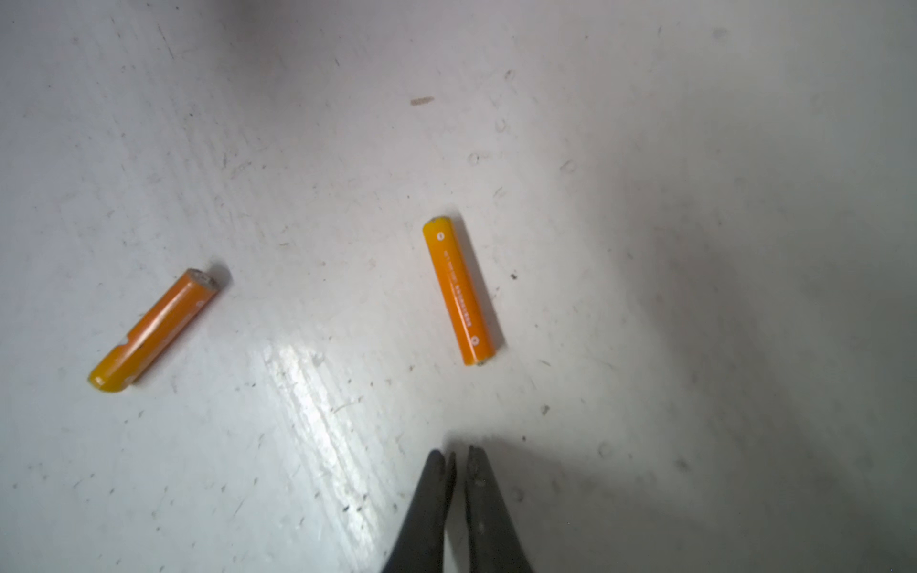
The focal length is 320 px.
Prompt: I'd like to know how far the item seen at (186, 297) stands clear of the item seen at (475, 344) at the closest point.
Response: 7 cm

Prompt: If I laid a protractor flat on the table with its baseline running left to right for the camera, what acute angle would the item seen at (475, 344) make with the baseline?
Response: 71 degrees

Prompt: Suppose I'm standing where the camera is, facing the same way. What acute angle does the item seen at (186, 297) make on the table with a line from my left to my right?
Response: 48 degrees

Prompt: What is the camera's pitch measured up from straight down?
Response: 8 degrees

